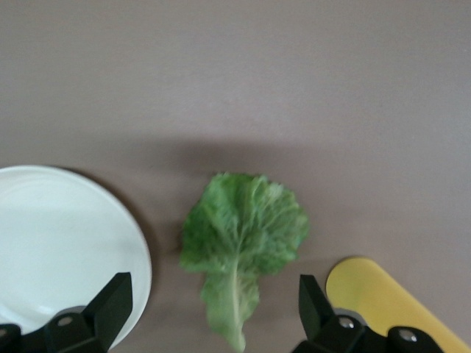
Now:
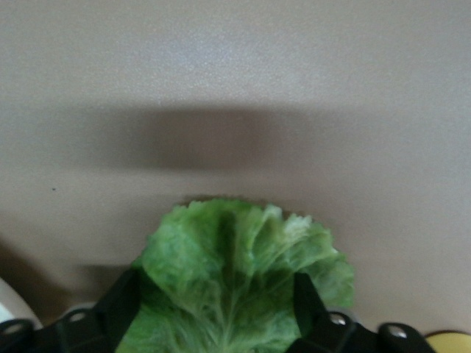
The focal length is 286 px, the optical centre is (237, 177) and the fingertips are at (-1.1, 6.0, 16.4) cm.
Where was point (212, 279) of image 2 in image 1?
[231, 214]
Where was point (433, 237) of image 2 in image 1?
[346, 201]
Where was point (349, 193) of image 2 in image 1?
[302, 174]
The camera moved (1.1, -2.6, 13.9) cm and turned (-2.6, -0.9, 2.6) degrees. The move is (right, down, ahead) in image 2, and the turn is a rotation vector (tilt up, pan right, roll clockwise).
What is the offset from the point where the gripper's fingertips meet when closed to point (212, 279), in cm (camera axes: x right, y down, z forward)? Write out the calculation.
Match in image 1: (231, 214)
Lens distortion: small
Without the rotation = (231, 214) rotated by (2.6, 0.9, -2.6) degrees = (237, 201)
Disparity in y = 201 - 279 = -78 px
Pixels from centre = 201 - 177 = 24 px
Depth = (focal length * move down - pixels from centre * move ahead) / disparity = (286 * (-2.6) - 24 * 13.9) / (-78) = (-743.6 - 333.6) / (-78) = -1077.2 / (-78) = 13.8 cm
Right of the camera = (x - centre x) * depth / focal length = (212 - 237) * 13.8 / 286 = -1.2 cm
Down from the camera = (y - centre y) * depth / focal length = (279 - 177) * 13.8 / 286 = 4.9 cm
From the fingertips = (right, down, depth) - fingertips = (-1.2, 4.9, 13.8) - (-1.1, 6.0, 16.4) = (-0.1, -1.1, -2.6) cm
Between the fingers? maybe
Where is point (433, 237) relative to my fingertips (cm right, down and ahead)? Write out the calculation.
Match in image 1: (346, 201)
Lens distortion: small
Without the rotation = (346, 201) rotated by (2.6, 0.9, -2.6) degrees = (352, 183)
Disparity in x = 352 - 433 = -81 px
Pixels from centre = 352 - 237 = 115 px
Depth = (focal length * move right - pixels from centre * move ahead) / disparity = (286 * 1.1 - 115 * 13.9) / (-81) = (314.6 - 1598.5) / (-81) = -1283.9 / (-81) = 15.9 cm
Right of the camera: about 11.1 cm
Down from the camera: about 3.4 cm
From the fingertips = (right, down, depth) - fingertips = (11.1, 3.4, 15.9) - (-1.1, 6.0, 16.4) = (12.2, -2.6, -0.5) cm
Between the fingers? no
